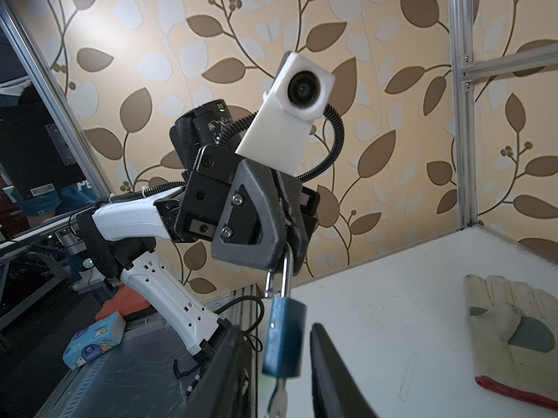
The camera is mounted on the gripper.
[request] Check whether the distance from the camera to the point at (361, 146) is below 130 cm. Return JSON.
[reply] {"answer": true}
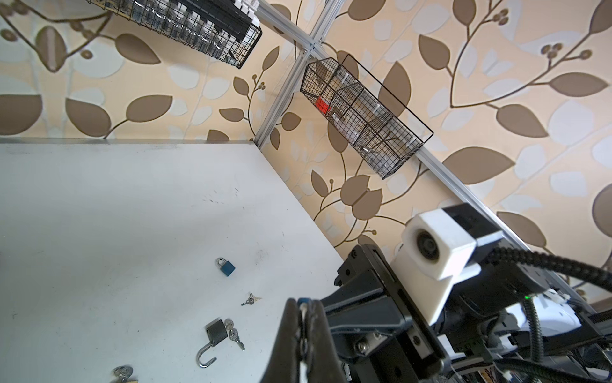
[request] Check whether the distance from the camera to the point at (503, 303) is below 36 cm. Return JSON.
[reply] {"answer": true}
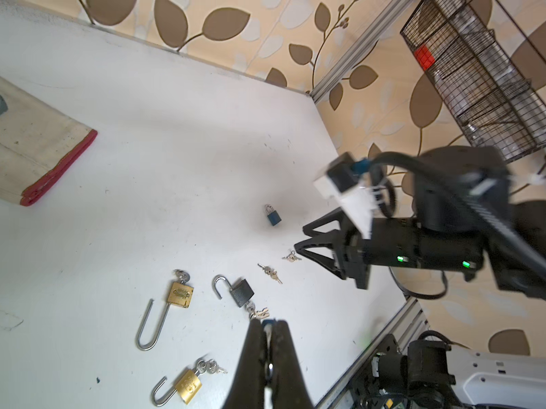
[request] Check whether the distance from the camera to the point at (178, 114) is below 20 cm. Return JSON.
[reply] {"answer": false}
